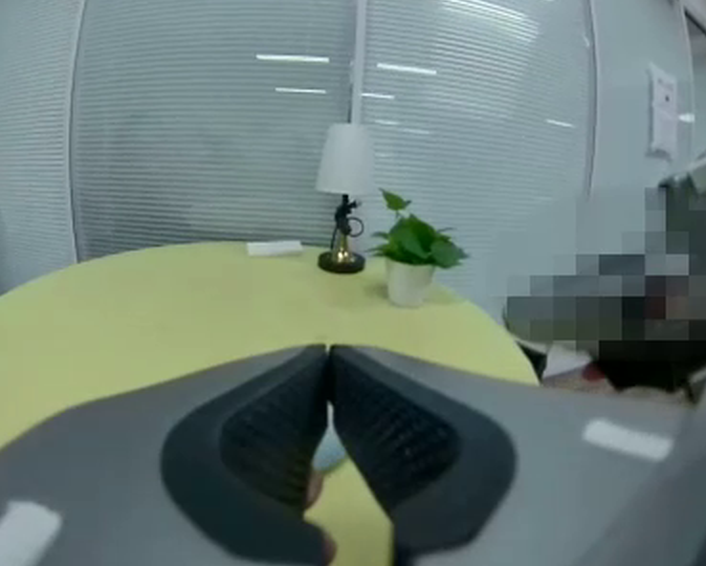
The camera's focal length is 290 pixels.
Looking at this photo, what's the depth of the surface at <567, 83> in cm?
Answer:
88.5
Looking at this photo, what's the depth of the surface at <441, 213> in cm?
Answer:
102.4
Looking at this photo, what's the depth of the surface at <268, 0> in cm?
Answer:
62.3
Looking at this photo, what's the depth of the surface at <83, 41> in cm?
Answer:
53.6
Looking at this photo, what's the depth of the table @ <125, 324> in cm?
Answer:
41.0
Looking at this photo, what's the depth of the surface at <571, 165> in cm?
Answer:
103.5
Camera-wise, the surface at <389, 132> or the surface at <515, 195>, which is closer?
Answer:
surface at <389, 132>
Kindly provide the distance between the table @ <125, 324> and the surface at <515, 195>. In cm, please.
Answer:
127.2
